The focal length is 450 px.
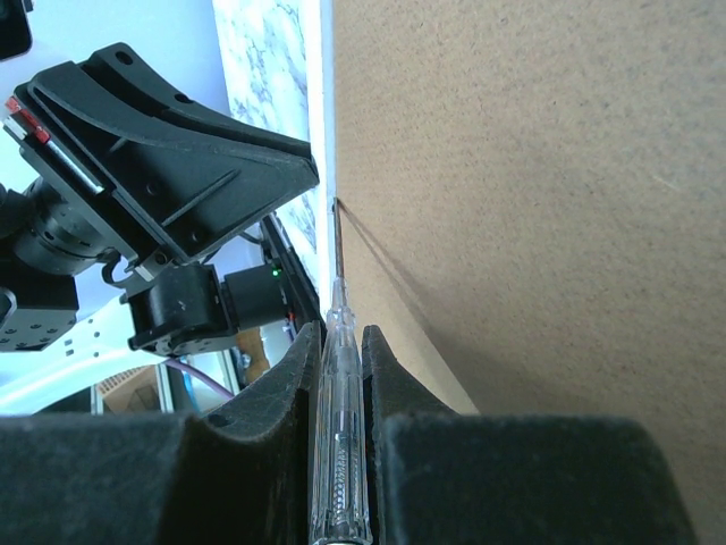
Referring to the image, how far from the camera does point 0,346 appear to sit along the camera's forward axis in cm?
29.3

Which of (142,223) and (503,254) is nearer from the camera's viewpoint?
(503,254)

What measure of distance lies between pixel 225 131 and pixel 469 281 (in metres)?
0.150

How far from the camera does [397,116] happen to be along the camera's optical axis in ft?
0.410

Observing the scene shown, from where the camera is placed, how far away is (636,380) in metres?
0.075

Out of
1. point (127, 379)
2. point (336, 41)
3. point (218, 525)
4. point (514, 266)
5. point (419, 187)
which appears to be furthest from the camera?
point (127, 379)

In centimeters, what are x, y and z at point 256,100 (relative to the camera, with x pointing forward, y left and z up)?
(40.3, 10.0, 16.0)

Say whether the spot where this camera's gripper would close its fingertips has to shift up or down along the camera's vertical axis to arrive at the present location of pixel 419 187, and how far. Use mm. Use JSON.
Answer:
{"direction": "up", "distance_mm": 44}

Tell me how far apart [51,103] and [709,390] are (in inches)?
9.34

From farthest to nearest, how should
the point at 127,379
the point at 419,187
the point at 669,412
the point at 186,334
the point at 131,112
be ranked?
the point at 127,379 → the point at 186,334 → the point at 131,112 → the point at 419,187 → the point at 669,412

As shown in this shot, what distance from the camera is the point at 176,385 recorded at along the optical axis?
2.309 meters

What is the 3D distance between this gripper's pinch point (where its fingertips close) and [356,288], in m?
0.064

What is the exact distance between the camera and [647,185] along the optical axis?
6.4cm

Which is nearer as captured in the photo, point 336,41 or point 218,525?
point 218,525

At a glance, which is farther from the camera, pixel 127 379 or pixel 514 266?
pixel 127 379

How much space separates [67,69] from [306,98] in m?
0.122

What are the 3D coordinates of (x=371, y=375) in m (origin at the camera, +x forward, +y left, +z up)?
(0.099, -0.001, -0.022)

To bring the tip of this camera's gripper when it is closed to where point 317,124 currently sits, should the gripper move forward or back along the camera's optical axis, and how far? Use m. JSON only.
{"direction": "forward", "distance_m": 0.031}

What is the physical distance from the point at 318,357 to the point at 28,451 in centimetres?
8.3

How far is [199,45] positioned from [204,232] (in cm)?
43.1

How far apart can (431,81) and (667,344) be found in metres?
0.074

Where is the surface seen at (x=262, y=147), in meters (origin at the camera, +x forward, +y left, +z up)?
(0.196, 0.046, 0.057)

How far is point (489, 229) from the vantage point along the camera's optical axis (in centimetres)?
10.0

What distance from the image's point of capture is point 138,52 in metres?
0.519

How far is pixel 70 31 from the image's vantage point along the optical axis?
18.86 inches

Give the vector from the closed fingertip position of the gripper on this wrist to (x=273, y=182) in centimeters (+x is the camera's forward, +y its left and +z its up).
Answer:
(4.8, 3.5, 6.1)

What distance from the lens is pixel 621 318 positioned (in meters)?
0.074
